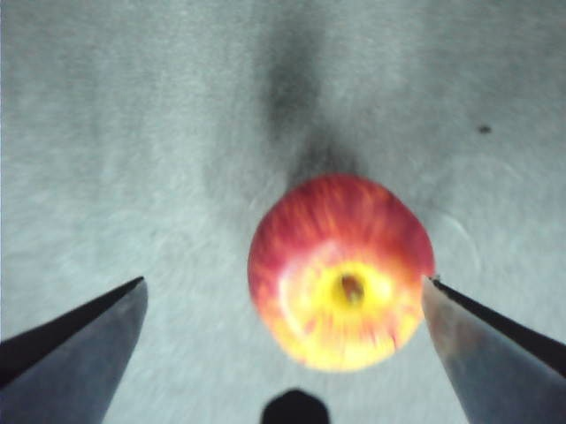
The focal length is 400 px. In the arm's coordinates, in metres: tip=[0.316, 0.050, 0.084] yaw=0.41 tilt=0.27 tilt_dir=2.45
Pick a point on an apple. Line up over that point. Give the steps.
Apple: pixel (340, 268)
Where the gripper would land: (291, 281)
Offset right in the image ≈ 0.017 m
Offset up in the image ≈ 0.006 m
Image right, in the arm's axes = (cos(yaw), sin(yaw)) = (cos(0.41), sin(0.41)) = (0.917, 0.399)
Image up, in the arm's axes = (-sin(yaw), cos(yaw)) = (-0.399, 0.917)
Move = offset right · image right + offset up · image up = 0.017 · (0.917, 0.399) + 0.006 · (-0.399, 0.917) = (0.013, 0.012) m
New position = tip + move = (0.316, 0.050) + (0.013, 0.012) = (0.329, 0.062) m
Distance to move = √(0.013² + 0.012²) = 0.018 m
Lined up to begin with (within 0.02 m)? 0.018 < 0.02, so yes
